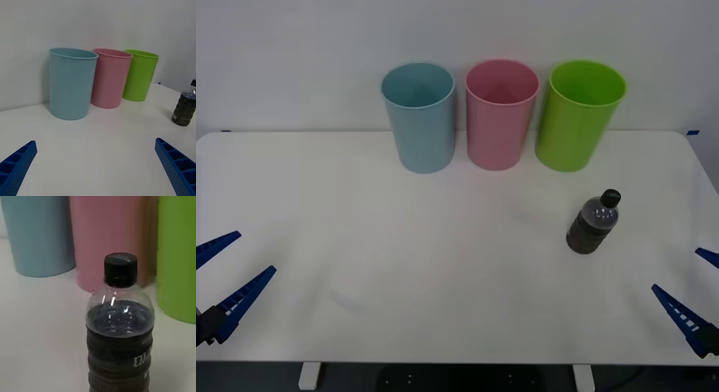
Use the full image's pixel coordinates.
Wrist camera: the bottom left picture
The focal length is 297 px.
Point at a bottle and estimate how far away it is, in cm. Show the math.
Location: (120, 340)
Opposite edges: (86, 337), (152, 337)
Size in pixels = 152 − 86 = 66 px
Actual size ≈ 6.4 cm
Depth = focal length × actual size / size in pixels = 297 × 6.4 / 66 = 28.8 cm
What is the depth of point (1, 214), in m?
0.863
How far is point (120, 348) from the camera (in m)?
0.274
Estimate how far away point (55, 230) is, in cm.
62.1
